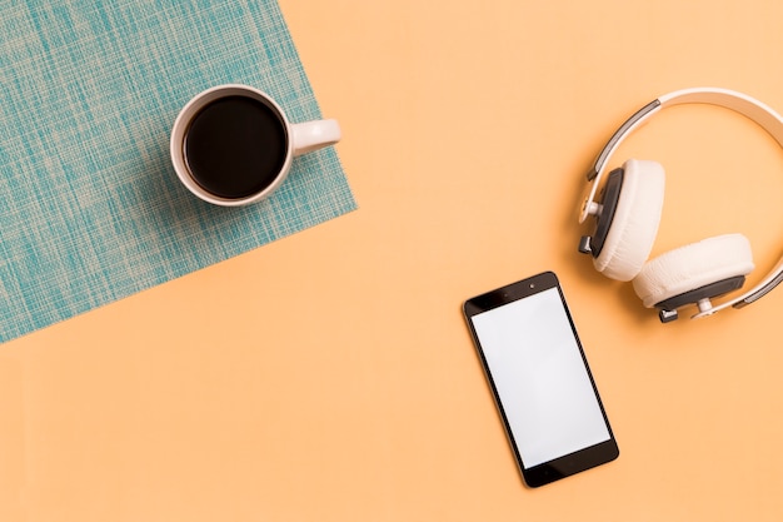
Is the coffee mug handle out past 100 centimeters from the camera? Reply YES or NO.
NO
Tell me the distance from the viewpoint to the white ceramic mug.
Approx. 66.1 centimeters
i need the depth for the surface at <564, 4>
Approx. 74.5 centimeters
What is the direct line distance between the white ceramic mug at <240, 144> and the coffee mug handle at <314, 135>?
Approx. 5.8 centimeters
Compute the depth of the surface at <534, 293> in camera coordinates.
Approx. 74.0 centimeters
What's the depth of the headphone ear cushion at <693, 268> in this frame?
Approx. 68.0 centimeters
